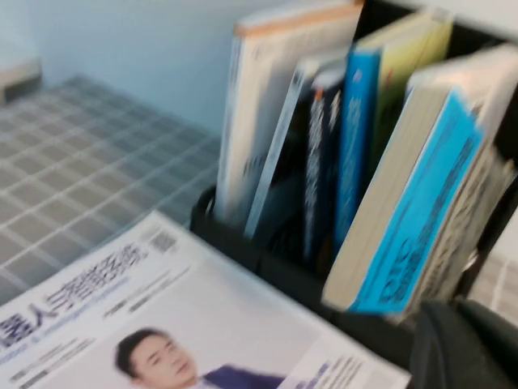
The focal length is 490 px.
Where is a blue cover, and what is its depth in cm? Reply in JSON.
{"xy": [362, 74], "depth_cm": 37.1}
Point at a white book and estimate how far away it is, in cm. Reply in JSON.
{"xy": [308, 68], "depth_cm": 39.8}
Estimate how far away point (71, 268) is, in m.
0.444
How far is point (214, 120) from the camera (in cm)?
76.0
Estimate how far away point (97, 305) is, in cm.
41.8
